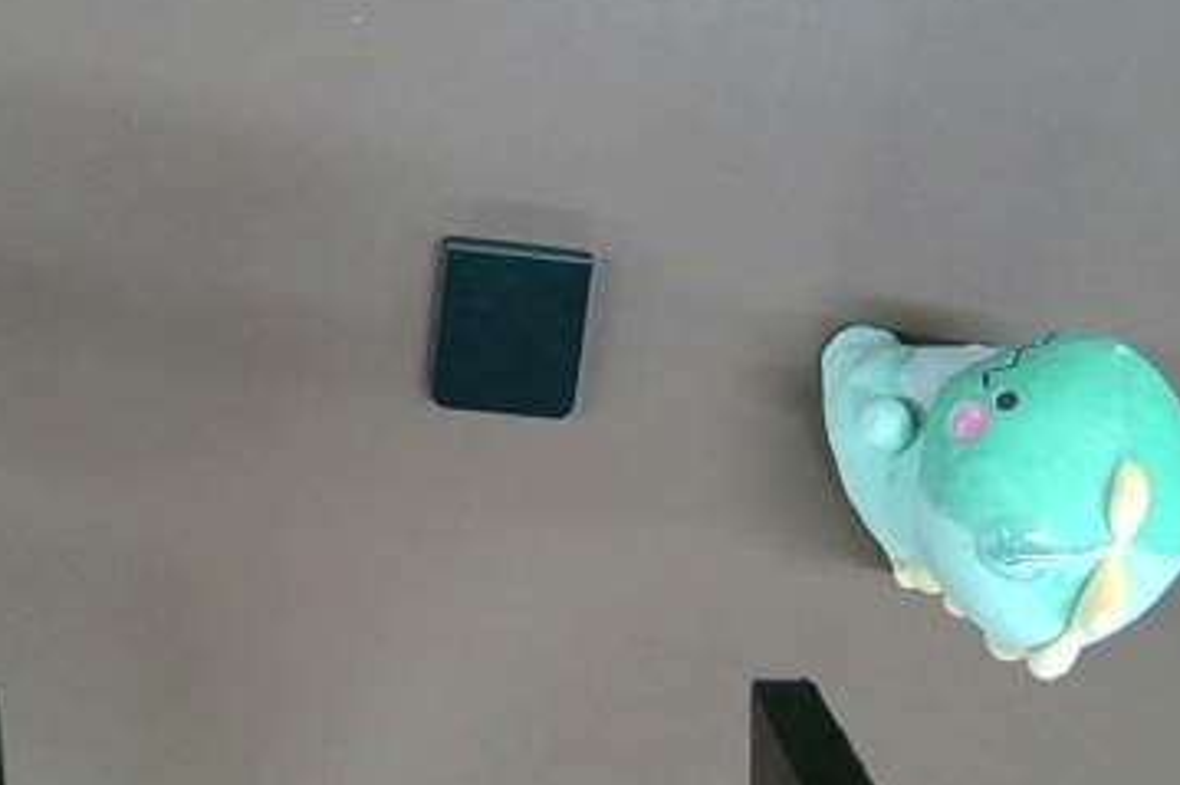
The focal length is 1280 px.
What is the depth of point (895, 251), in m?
0.62
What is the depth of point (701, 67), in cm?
60.4
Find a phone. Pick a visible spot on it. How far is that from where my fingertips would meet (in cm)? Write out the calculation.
Where the fingertips would meet: pixel (378, 707), depth ≈ 16.4 cm
Phone: pixel (511, 330), depth ≈ 62.0 cm
Ahead = object depth − fingertip depth = 62.0 − 16.4 = 45.6 cm
Right of the fingertips ≈ 3.5 cm
Down from the fingertips ≈ -1.8 cm
Distance = √(ahead² + right² + down²) = √(45.6² + 3.5² + (-1.8)²) = 45.8 cm
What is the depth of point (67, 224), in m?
0.62
